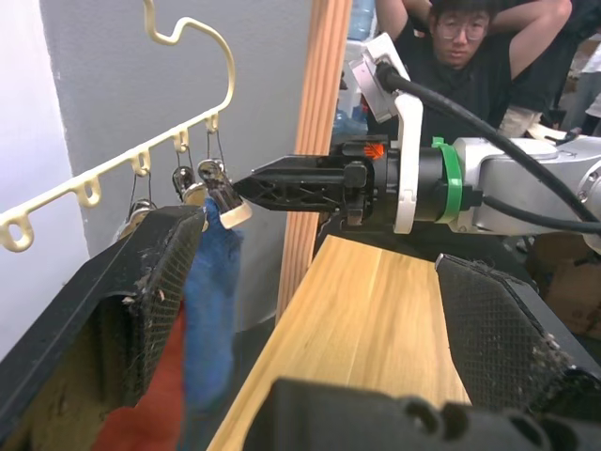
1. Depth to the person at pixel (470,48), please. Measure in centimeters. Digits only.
93.0
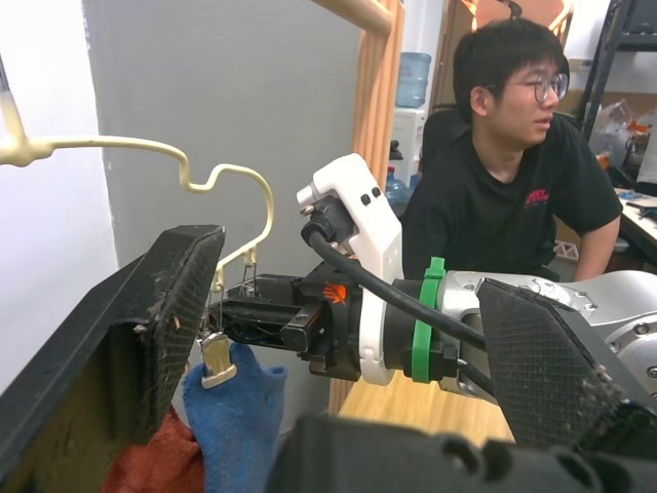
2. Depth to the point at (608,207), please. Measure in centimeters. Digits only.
94.9
